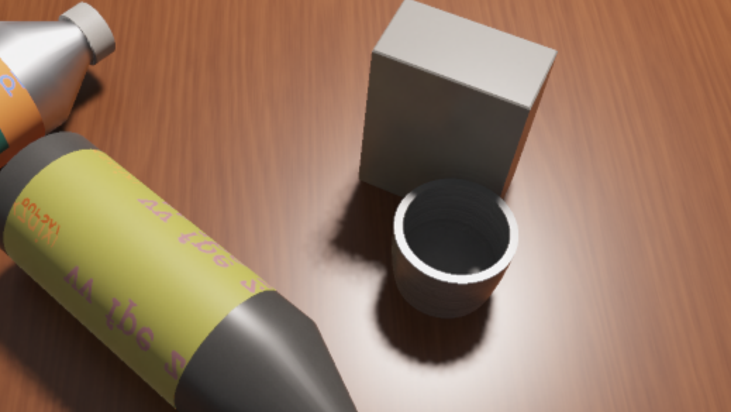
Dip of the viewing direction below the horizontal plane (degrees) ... 55
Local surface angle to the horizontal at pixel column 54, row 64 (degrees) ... 56
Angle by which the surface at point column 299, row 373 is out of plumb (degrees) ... 63
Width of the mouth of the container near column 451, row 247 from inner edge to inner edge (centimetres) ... 4.8
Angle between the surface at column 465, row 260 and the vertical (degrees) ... 90
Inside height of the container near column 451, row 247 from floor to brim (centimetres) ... 3.2
